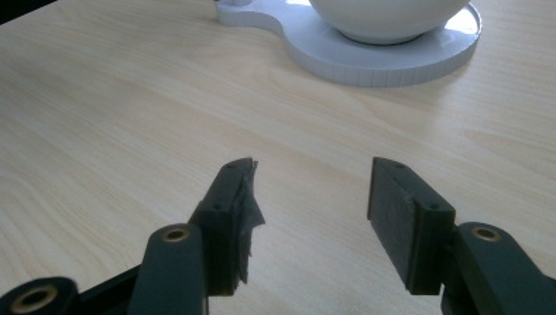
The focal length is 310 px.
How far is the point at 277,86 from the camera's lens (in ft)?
0.800

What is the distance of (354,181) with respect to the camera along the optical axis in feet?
0.581

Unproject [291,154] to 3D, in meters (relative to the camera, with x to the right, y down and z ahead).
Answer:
(0.009, -0.002, 0.196)

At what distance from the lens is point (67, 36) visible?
0.353 m

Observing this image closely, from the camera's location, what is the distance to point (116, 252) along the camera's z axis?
0.546 ft

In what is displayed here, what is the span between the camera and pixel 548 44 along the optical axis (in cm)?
23.9

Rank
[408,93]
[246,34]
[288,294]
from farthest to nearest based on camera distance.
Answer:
1. [246,34]
2. [408,93]
3. [288,294]

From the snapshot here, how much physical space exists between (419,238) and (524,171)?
0.143m

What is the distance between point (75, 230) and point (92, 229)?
1.0cm

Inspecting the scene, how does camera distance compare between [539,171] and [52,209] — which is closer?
[539,171]

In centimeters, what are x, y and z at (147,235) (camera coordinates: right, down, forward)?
(-7.2, 4.3, 17.1)

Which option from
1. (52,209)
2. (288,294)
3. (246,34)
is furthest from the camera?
(246,34)

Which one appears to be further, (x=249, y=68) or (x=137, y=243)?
(x=249, y=68)

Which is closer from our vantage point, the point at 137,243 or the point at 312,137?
the point at 137,243

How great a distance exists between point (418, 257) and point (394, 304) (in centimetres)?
7.4

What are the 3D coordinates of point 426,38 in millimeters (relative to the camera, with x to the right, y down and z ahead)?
(118, -94, 240)

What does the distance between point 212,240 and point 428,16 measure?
0.212 metres

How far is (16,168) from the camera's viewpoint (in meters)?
0.219

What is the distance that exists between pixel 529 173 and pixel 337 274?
0.407ft

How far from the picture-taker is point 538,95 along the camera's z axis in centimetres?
20.5

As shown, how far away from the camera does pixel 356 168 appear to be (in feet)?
0.601

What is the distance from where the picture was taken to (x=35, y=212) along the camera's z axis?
19.1 centimetres

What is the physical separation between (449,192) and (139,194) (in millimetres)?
181
